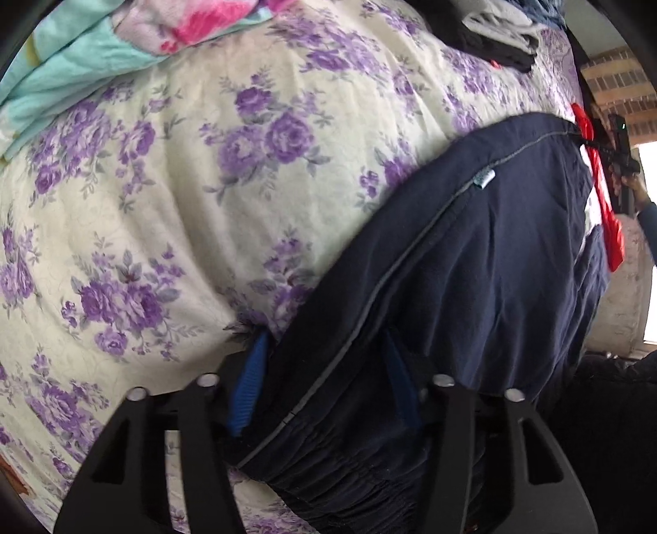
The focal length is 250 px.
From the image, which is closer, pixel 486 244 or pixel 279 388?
pixel 279 388

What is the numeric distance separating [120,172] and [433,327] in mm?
164

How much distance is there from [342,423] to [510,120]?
0.28m

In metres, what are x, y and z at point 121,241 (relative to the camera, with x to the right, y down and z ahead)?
(-0.085, -0.012, 0.079)

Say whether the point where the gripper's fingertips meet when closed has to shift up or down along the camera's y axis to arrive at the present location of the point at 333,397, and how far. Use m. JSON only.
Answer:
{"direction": "down", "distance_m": 0.024}

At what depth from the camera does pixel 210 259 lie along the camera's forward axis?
93mm

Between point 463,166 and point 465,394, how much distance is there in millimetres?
129

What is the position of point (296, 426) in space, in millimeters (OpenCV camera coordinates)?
(-13, 72, 99)

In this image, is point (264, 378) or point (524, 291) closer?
point (264, 378)

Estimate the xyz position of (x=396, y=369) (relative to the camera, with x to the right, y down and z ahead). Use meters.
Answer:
(0.029, 0.041, 0.094)

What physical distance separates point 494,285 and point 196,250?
0.18 m

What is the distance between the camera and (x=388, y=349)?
0.350 feet

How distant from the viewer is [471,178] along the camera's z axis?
131 millimetres

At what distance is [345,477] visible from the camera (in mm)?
106

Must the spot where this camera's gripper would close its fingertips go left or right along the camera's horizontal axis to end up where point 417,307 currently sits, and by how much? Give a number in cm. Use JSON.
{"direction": "right", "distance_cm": 4.4}

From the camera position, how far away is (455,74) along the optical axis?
14.5 cm

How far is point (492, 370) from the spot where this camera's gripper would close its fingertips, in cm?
12.7

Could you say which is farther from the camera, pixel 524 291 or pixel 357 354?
pixel 524 291

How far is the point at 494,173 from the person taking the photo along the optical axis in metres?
0.14

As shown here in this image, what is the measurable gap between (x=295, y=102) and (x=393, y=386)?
13.3 centimetres

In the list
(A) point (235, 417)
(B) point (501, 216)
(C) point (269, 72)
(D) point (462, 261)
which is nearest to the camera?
(A) point (235, 417)

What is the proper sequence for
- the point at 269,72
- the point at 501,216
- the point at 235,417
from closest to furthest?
the point at 235,417 → the point at 269,72 → the point at 501,216

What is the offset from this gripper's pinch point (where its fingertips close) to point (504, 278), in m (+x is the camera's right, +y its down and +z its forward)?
(0.133, -0.028, 0.023)

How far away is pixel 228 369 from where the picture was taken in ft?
0.27

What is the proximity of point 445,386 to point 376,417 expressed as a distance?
0.178ft

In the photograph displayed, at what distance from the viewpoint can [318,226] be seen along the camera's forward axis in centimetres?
10.4

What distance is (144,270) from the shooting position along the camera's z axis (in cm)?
8.4
